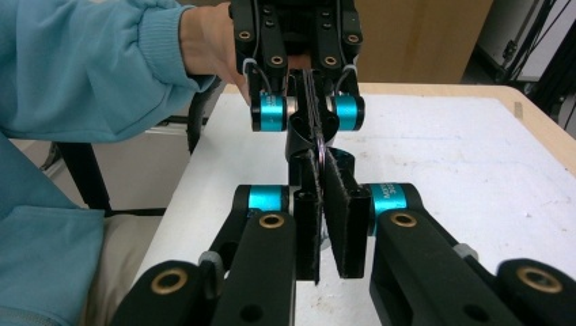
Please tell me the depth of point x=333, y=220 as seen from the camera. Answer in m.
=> 0.086 m.
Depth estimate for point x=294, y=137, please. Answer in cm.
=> 10.2 cm.
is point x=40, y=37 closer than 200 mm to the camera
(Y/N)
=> N.
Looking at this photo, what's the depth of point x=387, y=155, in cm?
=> 41.1 cm.
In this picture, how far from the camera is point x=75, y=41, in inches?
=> 11.0 in.
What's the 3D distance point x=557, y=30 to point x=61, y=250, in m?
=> 1.940 m.
